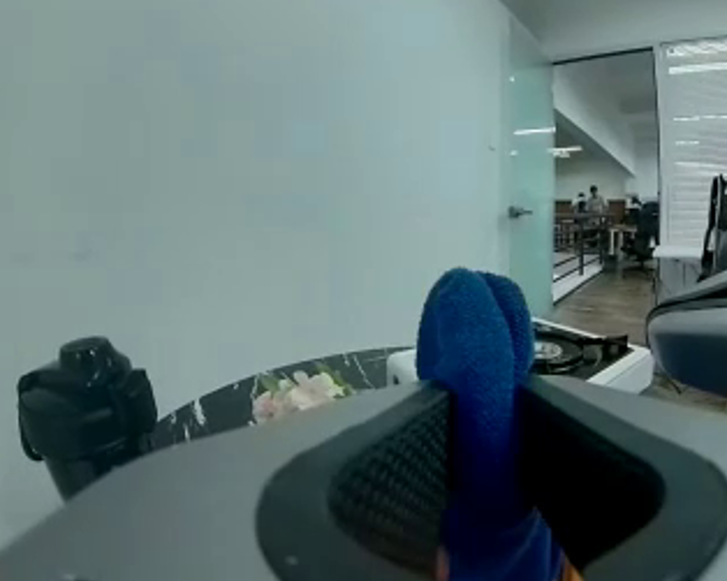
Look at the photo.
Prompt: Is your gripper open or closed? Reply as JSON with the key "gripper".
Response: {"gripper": "closed"}

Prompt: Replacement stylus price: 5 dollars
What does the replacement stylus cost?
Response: The replacement stylus costs 5 dollars.

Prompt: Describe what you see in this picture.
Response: Two fuzzy blue fingers are held together in front of a dark table with a white record player and some pale pink flowers, with a black bottle to the left and an office visible through a doorway.

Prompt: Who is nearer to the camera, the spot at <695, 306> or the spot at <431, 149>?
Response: The spot at <695, 306>.

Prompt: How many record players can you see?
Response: Just one

